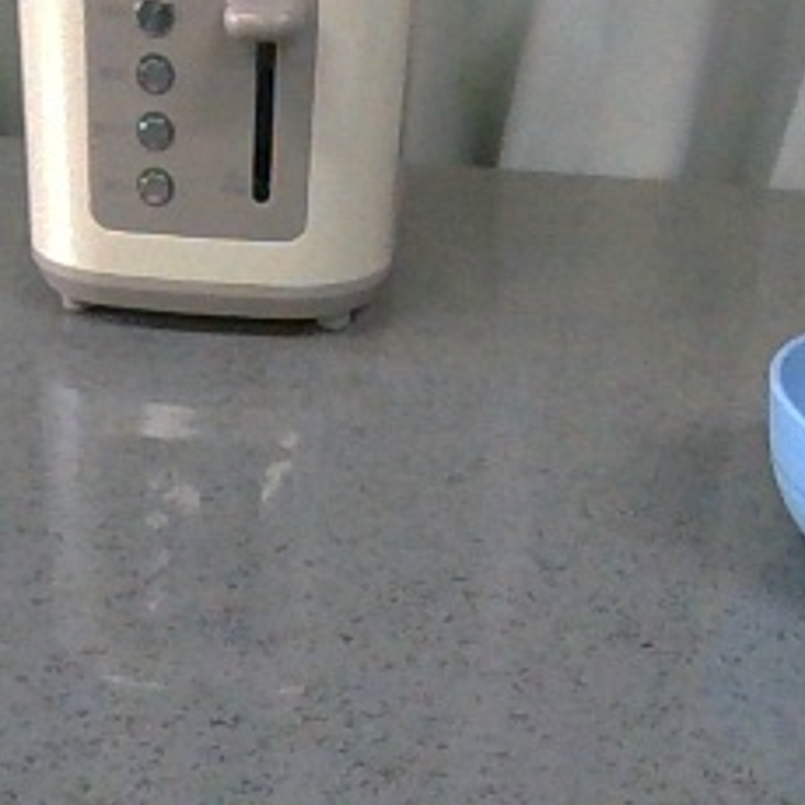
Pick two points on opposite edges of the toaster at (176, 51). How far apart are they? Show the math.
Actual size ≈ 14.1 cm
Opposite edges: (23, 41), (404, 67)
Size in pixels = √((404 − 23)² + (67 − 41)²) = 382 px
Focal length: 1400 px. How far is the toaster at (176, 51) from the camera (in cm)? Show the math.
Depth = focal length × actual size / size in pixels = 1400 × 14.1 / 382 = 51.7 cm
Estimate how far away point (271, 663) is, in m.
0.375
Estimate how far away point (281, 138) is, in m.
0.512
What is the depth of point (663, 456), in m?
0.490
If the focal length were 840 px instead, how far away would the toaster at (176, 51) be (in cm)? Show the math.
Depth = focal length × actual size / size in pixels = 840 × 14.1 / 382 = 31.0 cm
